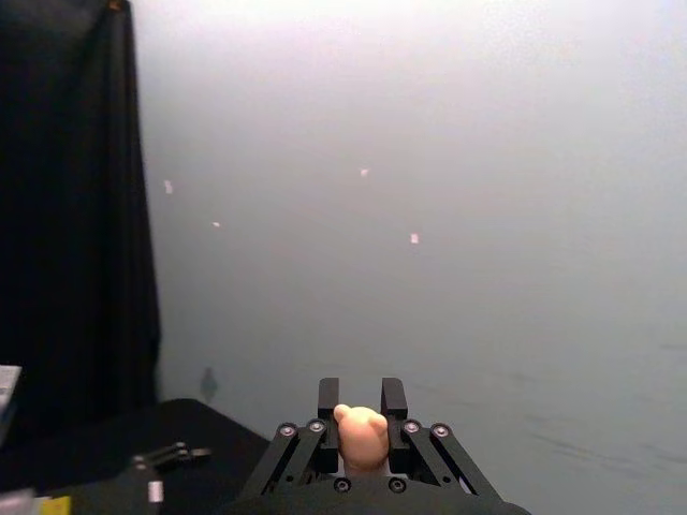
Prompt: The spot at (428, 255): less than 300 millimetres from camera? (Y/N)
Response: N

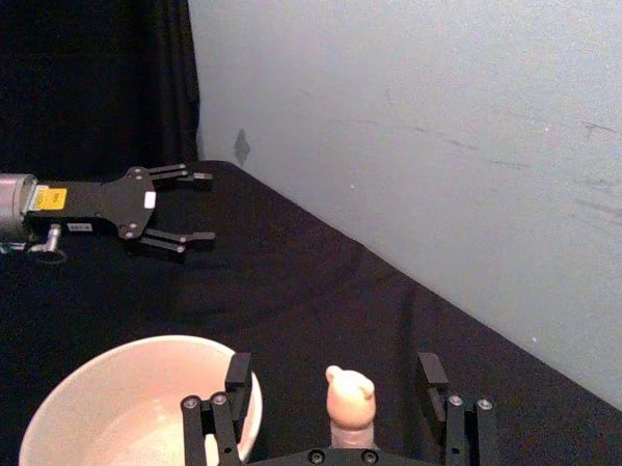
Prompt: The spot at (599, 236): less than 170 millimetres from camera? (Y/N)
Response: N

